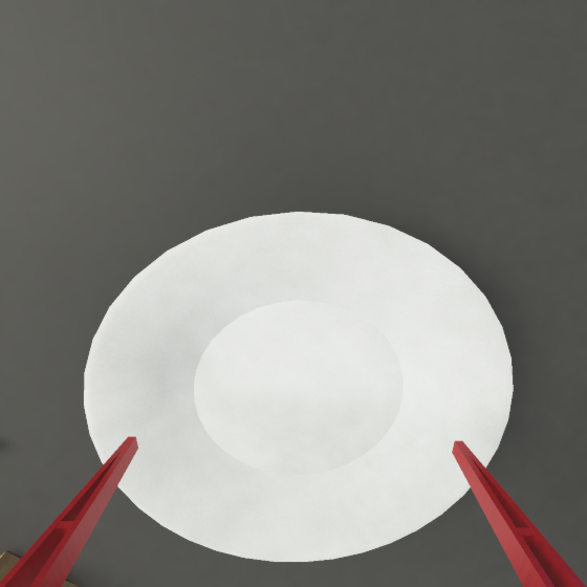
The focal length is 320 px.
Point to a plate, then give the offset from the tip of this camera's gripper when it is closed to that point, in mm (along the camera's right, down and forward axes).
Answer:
(298, 386), offset (2, -10, 35)

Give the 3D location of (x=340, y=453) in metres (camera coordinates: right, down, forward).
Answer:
(0.023, 0.080, 0.159)

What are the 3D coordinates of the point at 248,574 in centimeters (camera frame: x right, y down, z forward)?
(-2.8, 17.5, 19.7)

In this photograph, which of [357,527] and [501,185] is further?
[357,527]

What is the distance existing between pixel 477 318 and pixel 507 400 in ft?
0.134

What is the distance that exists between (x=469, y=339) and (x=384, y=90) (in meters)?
0.096

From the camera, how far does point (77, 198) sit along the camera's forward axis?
0.118 meters

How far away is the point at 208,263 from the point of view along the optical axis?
0.109 metres

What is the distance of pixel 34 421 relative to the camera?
153mm

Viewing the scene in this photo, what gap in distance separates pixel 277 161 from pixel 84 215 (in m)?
0.076

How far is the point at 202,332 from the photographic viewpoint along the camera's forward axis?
0.131m

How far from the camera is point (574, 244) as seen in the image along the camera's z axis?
0.129 meters

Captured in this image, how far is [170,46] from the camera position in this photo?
0.103 metres

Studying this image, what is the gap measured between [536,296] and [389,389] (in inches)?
2.95

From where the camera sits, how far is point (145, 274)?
10.6 centimetres

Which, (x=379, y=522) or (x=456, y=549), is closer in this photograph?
(x=379, y=522)

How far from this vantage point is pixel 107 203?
0.390ft
